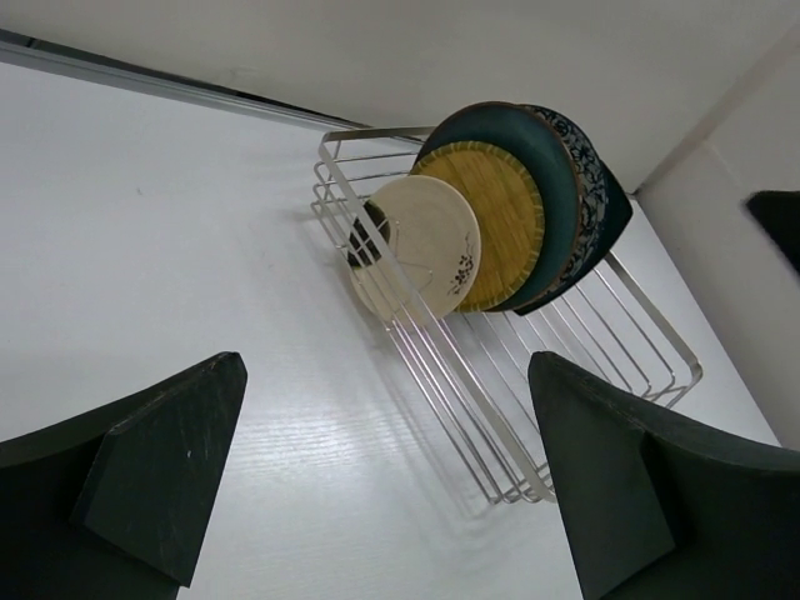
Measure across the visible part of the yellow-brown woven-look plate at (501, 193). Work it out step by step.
Physical size ≈ 16.4 cm
Opposite edges: (461, 141), (512, 294)
Apparent size = √((512 − 461)² + (294 − 141)²) = 161 px
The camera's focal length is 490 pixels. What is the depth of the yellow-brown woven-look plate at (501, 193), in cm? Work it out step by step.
Distance = focal length × physical size ÷ apparent size = 490 × 16.4 ÷ 161 = 49.9 cm
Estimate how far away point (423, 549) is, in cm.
41.6
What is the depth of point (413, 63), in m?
0.656
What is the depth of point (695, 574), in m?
0.070
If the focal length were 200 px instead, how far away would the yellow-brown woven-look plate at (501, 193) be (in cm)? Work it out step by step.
Distance = focal length × physical size ÷ apparent size = 200 × 16.4 ÷ 161 = 20.4 cm
